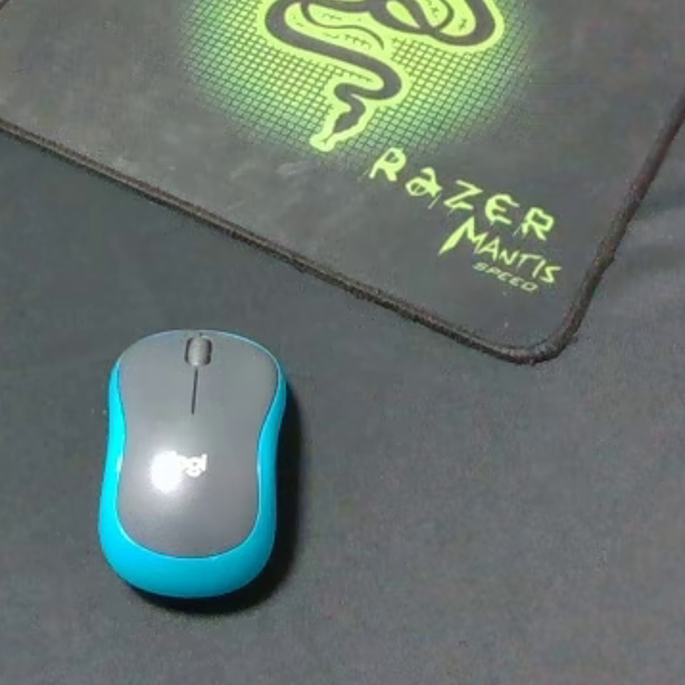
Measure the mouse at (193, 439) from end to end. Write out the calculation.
Real span ~ 8.6 cm
Edge pixels: (181, 598), (202, 330)
Span in pixels = sqrt((202 - 181)**2 + (598 - 330)**2) = 269 px
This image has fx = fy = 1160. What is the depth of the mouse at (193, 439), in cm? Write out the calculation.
Depth = focal length * real span / span in pixels = 1160 * 8.6 / 269 = 37.1 cm
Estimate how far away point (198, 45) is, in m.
0.483
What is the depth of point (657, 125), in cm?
46.5
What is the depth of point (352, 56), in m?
0.480
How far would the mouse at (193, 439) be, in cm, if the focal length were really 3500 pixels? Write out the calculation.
Depth = focal length * real span / span in pixels = 3500 * 8.6 / 269 = 111.9 cm
